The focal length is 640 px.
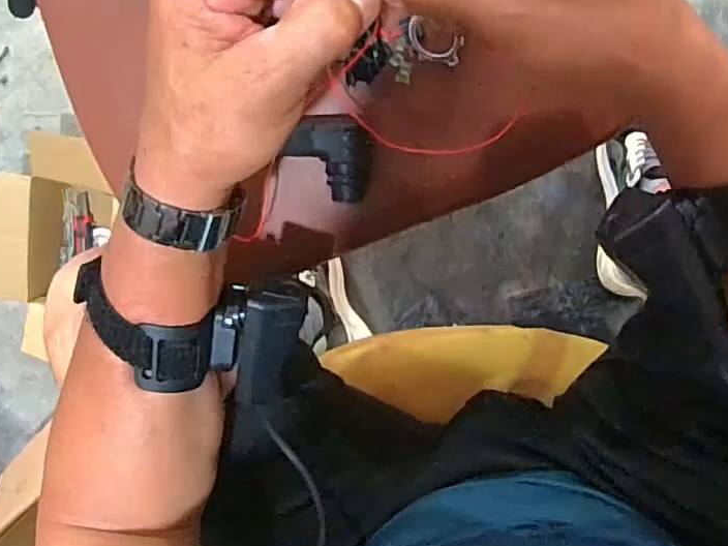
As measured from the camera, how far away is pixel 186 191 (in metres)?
0.245

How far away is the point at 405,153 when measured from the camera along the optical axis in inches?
13.86

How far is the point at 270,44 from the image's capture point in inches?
8.41

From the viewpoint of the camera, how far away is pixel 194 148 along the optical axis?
23.1 cm

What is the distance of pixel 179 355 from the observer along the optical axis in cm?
28.4

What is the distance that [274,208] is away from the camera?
385mm

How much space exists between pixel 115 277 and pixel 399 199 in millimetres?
175

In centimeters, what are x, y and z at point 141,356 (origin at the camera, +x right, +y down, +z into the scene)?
(-10.1, 4.0, 27.8)

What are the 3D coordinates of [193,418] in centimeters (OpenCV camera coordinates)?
(-8.5, 7.5, 30.8)

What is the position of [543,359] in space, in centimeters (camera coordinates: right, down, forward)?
(16.5, 8.3, 57.2)

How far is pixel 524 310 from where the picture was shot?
77.0 cm

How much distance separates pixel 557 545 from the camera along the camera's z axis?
334 millimetres

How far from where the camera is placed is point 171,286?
0.882 feet
